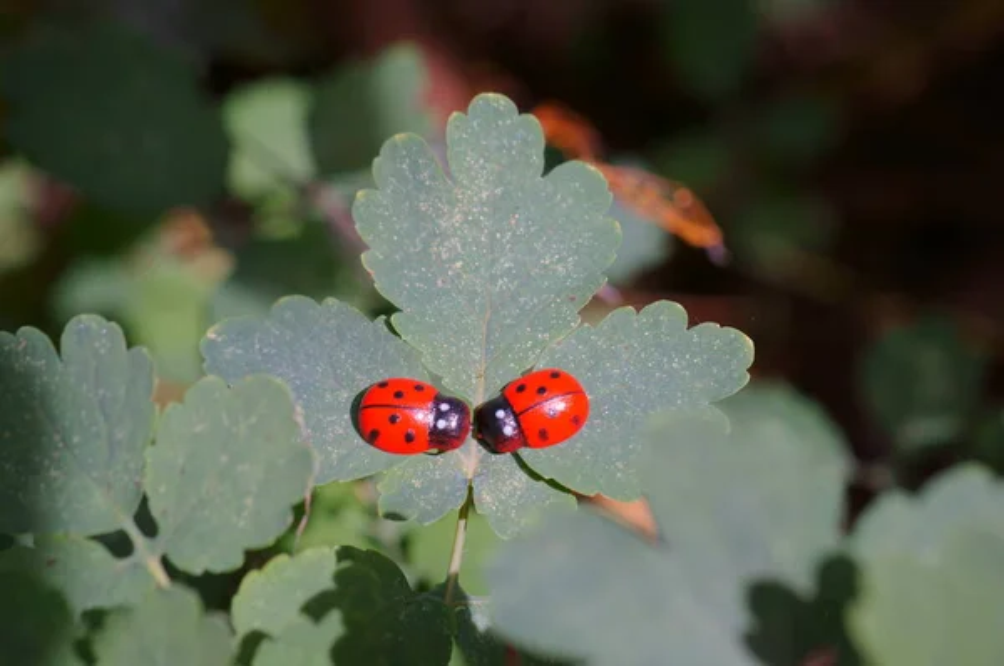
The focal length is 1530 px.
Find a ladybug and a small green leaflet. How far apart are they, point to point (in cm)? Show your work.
Ladybug: pixel (532, 412), depth ≈ 13.6 cm
Small green leaflet: pixel (484, 245), depth ≈ 14.0 cm
Gap across the image ≈ 1.6 cm
Depth gap = 14.0 − 13.6 = 0.4 cm
Distance = √(gap across the image² + depth gap²) = √(1.6² + 0.4²) = 1.6 cm
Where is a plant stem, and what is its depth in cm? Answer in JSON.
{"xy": [457, 549], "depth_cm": 13.9}
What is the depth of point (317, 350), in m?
0.139
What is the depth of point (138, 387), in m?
0.134
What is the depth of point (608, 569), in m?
0.119
